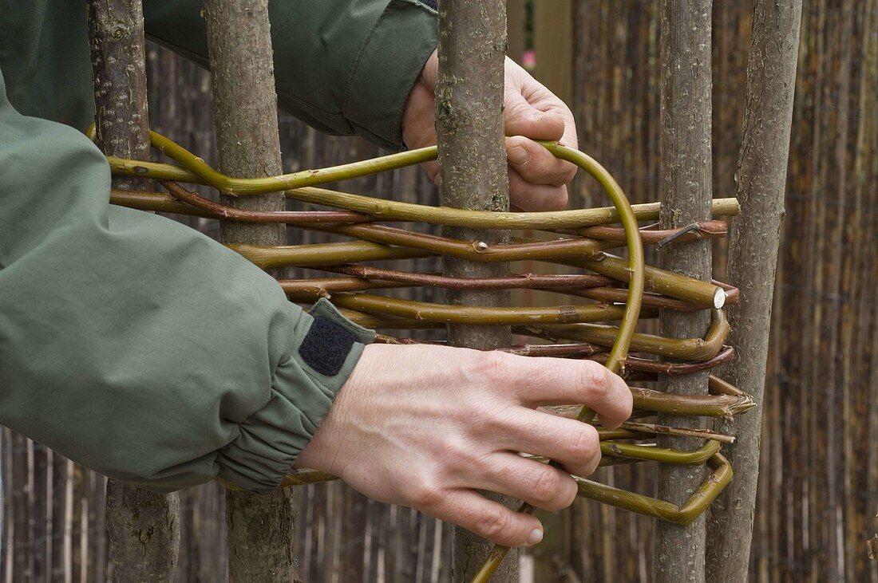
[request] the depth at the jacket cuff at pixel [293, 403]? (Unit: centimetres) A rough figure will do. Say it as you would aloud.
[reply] Fifty-eight centimetres.
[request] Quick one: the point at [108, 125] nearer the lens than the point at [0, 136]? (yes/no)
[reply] No.
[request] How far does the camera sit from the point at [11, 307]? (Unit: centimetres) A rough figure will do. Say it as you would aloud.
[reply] Fifty-four centimetres.
